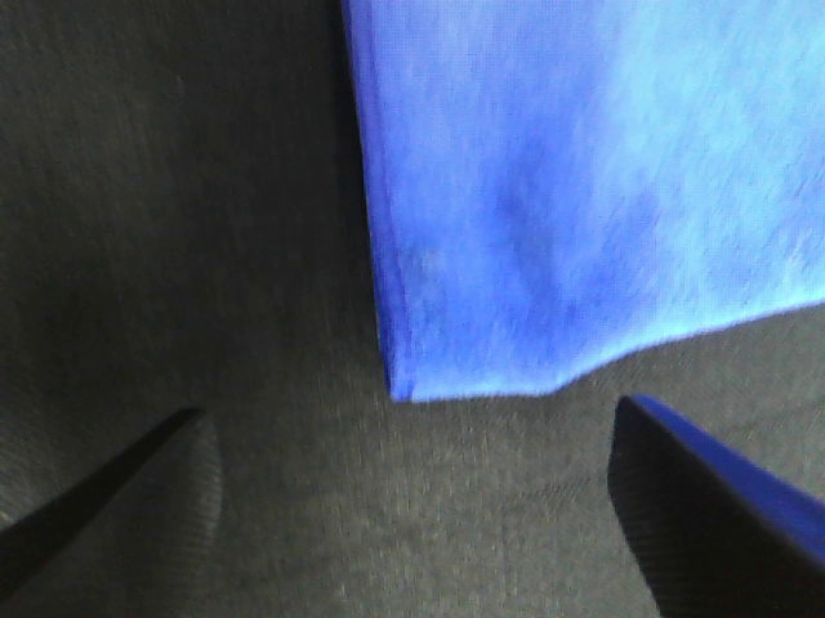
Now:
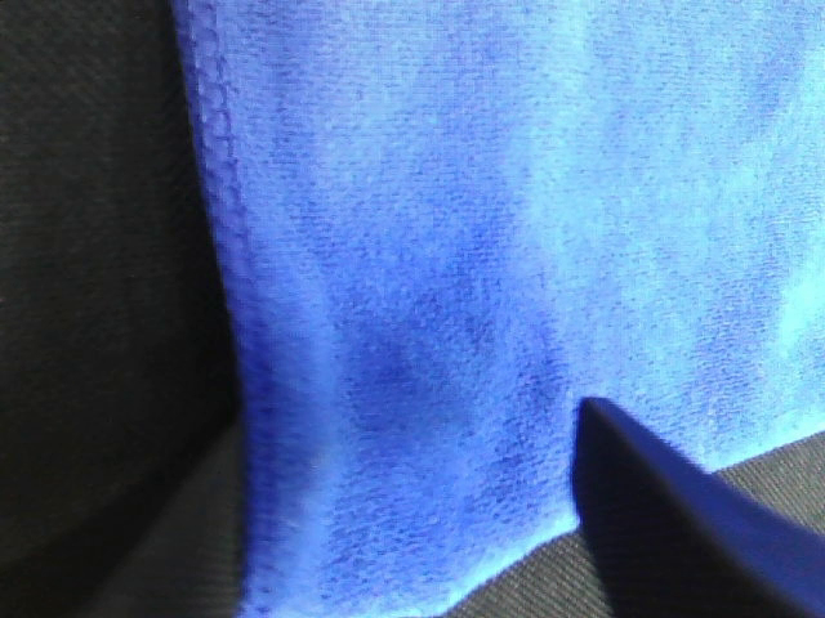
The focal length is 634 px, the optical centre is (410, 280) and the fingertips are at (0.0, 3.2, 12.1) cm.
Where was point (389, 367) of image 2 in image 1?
[505, 197]
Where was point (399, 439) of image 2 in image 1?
[514, 255]
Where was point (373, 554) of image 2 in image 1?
[497, 339]
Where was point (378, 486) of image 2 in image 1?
[499, 289]
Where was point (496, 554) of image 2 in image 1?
[596, 346]
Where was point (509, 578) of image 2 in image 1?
[608, 369]
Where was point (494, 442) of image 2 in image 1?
[593, 259]
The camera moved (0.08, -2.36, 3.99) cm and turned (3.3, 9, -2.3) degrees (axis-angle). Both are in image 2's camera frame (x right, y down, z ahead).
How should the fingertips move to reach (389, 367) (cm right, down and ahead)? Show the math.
Match in image 1: (505, 197)
Lens distortion: small
Corrected for the turn = (505, 197) rotated by (-3.3, -9, 2.3) degrees = (407, 237)
Parallax in y = 237 - 367 = -130 px
Pixels from centre = 237 - 280 = -43 px
Depth = (focal length * move down - pixels from centre * move ahead) / parallax = (634 * (-2.36) - (-43) * 3.99) / (-130) = (-1496.24 - (-171.57)) / (-130) = -1324.67 / (-130) = 10.2 cm
Right of the camera = (x - centre x) * depth / focal length = (389 - 410) * 10.2 / 634 = -0.3 cm
Down from the camera = (y - centre y) * depth / focal length = (367 - 280) * 10.2 / 634 = 1.4 cm
From the fingertips = (right, down, depth) - fingertips = (-0.3, 1.4, 10.2) - (0.0, 3.2, 12.1) = (-0.3, -1.8, -1.9) cm
Between the fingers? no
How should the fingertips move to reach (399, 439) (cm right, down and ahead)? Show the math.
Match in image 1: (514, 255)
Lens distortion: small
Corrected for the turn = (514, 255) rotated by (-3.3, -9, 2.3) degrees = (414, 294)
Parallax in y = 294 - 439 = -145 px
Pixels from centre = 294 - 280 = 14 px
Depth = (focal length * move down - pixels from centre * move ahead) / parallax = (634 * (-2.36) - 14 * 3.99) / (-145) = (-1496.24 - 55.86) / (-145) = -1552.1 / (-145) = 10.7 cm
Right of the camera = (x - centre x) * depth / focal length = (399 - 410) * 10.7 / 634 = -0.2 cm
Down from the camera = (y - centre y) * depth / focal length = (439 - 280) * 10.7 / 634 = 2.7 cm
From the fingertips = (right, down, depth) - fingertips = (-0.2, 2.7, 10.7) - (0.0, 3.2, 12.1) = (-0.2, -0.5, -1.4) cm
Between the fingers? yes
